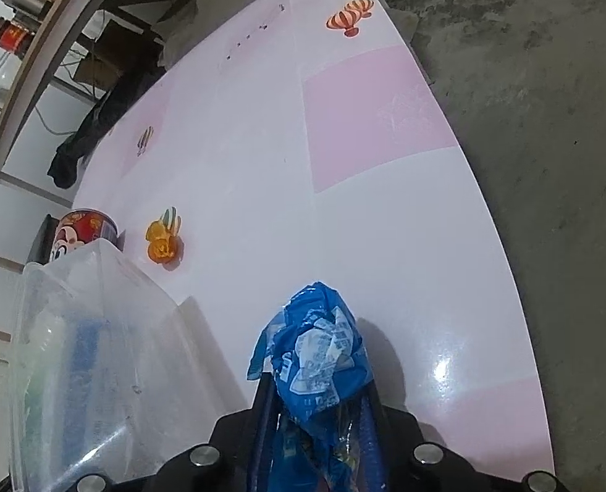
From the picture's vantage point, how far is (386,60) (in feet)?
0.658

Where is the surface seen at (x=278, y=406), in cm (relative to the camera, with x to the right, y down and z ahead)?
(-0.7, 4.2, 9.3)

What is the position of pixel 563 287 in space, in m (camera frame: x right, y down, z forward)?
(0.400, 0.052, 0.485)

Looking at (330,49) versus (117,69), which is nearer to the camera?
(330,49)

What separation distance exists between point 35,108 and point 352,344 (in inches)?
66.37

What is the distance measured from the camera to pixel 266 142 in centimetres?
23.4

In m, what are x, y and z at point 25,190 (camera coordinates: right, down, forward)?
(-0.907, -0.212, 1.001)

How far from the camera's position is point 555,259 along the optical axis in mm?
509

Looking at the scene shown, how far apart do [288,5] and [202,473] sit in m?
0.384

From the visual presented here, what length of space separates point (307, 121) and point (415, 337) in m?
0.142

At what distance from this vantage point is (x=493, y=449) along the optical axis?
0.093 meters

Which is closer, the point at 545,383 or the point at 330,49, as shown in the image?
the point at 330,49

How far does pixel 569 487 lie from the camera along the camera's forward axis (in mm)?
359

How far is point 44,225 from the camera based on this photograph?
1214mm

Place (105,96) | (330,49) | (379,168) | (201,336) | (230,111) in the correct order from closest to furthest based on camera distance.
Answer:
(379,168), (201,336), (330,49), (230,111), (105,96)

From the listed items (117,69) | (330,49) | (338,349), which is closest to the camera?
(338,349)

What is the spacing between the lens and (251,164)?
0.235 metres

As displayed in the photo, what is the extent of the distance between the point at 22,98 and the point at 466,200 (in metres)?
1.001

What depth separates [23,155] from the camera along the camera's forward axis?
47.92 inches

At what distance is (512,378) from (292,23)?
0.316 metres

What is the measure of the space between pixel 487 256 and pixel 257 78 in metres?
0.236

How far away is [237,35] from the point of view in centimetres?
37.3
